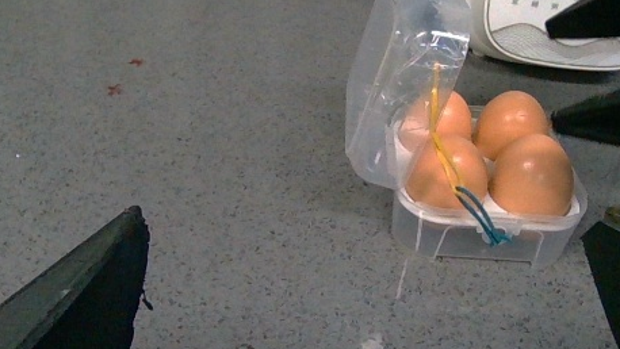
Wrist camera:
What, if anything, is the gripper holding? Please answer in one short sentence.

The gripper does not appear to be holding anything.

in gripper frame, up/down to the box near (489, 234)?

Down: 113 mm

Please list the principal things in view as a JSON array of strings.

["clear plastic container with an open lid", "brown eggs", "yellow and blue ties", "white shoe", "speckled grey surface", "black gripper parts"]

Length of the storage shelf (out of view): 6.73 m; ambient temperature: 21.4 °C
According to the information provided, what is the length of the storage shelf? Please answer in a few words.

6.73 m

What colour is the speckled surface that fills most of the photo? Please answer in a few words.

Grey

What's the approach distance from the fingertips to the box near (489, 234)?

120 mm

